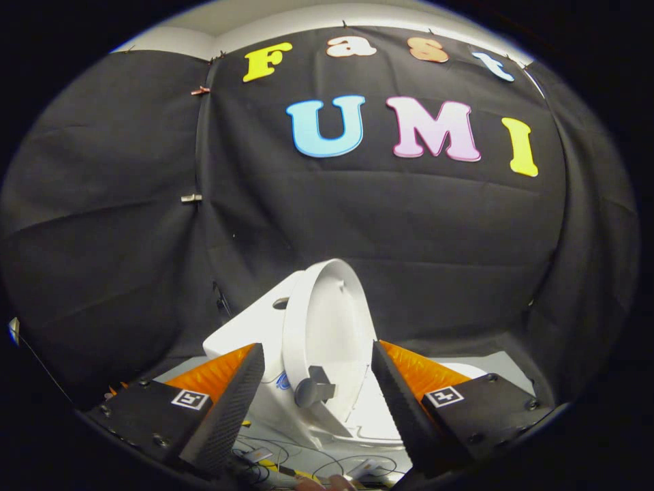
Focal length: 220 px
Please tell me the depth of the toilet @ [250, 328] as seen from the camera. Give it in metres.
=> 0.317 metres
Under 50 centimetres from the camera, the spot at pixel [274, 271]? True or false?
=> false
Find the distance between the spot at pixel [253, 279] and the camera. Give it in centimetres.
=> 110.4 centimetres
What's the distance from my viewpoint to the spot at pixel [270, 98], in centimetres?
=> 82.8 centimetres
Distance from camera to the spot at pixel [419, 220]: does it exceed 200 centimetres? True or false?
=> false
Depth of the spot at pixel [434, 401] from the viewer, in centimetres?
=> 6.1 centimetres
